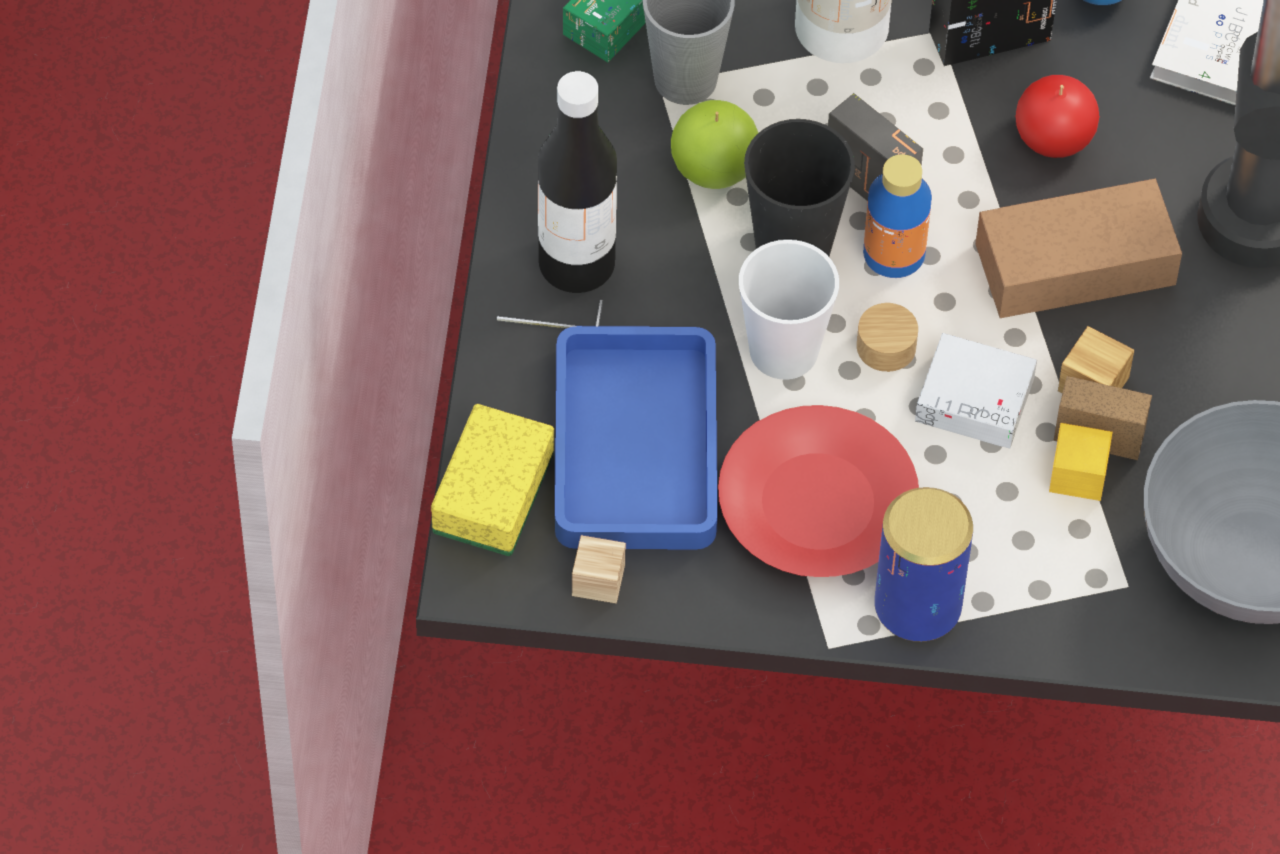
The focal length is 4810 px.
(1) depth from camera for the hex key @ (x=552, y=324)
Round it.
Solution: 373 centimeters.
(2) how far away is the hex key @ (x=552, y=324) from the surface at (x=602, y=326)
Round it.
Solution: 5 centimeters.
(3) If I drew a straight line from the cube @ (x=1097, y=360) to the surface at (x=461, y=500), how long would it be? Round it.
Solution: 50 centimeters.
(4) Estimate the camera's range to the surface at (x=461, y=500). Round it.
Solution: 361 centimeters.
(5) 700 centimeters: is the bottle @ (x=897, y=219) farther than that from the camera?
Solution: No.
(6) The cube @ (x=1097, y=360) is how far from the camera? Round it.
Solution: 368 centimeters.
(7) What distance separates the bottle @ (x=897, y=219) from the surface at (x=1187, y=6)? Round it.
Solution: 36 centimeters.
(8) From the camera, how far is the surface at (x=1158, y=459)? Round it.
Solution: 359 centimeters.
